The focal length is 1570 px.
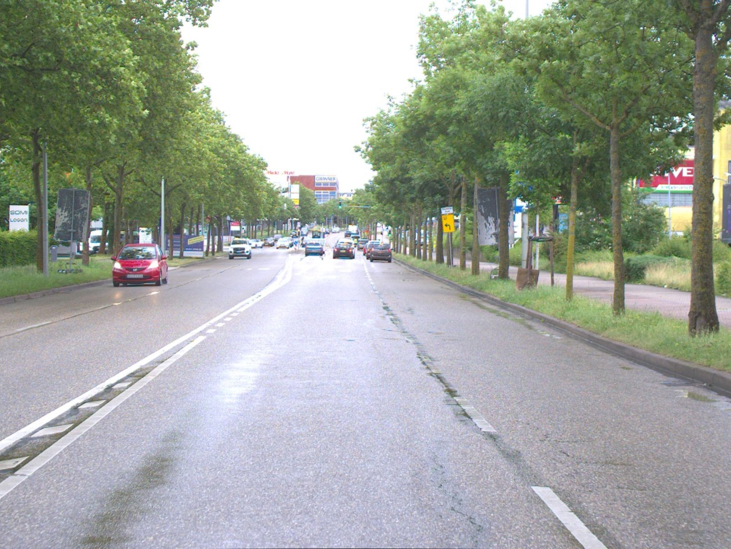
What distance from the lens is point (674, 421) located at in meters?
14.5

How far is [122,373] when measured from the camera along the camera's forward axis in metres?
17.4

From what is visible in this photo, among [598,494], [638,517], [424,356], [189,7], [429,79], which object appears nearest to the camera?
[638,517]

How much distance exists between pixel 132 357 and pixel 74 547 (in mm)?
12014

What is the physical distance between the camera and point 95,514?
8.63 metres

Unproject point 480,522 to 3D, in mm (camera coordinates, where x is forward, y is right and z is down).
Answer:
(8742, 644, 1370)

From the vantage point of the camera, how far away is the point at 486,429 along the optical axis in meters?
13.1

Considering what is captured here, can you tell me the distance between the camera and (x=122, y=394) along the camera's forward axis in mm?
15071

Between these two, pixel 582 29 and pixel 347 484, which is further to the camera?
pixel 582 29

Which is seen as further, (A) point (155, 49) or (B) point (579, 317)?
(A) point (155, 49)

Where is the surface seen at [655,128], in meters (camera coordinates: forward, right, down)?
(36.18, 6.69, -3.33)

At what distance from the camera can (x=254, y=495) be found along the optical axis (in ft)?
30.9

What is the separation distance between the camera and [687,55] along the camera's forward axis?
2612 cm

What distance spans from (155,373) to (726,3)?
34.8 feet

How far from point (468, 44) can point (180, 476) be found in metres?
44.5

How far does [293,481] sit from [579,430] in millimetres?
4130

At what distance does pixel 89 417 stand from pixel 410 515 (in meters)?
4.94

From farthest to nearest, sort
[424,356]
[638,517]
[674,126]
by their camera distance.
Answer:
[674,126], [424,356], [638,517]

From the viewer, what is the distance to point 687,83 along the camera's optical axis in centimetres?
2822

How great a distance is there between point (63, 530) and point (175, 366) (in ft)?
33.1

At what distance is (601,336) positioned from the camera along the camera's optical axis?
2807cm

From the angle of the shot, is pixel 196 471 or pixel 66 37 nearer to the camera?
pixel 196 471

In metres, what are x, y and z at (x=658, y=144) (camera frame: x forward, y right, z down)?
(37.63, 7.02, -3.08)
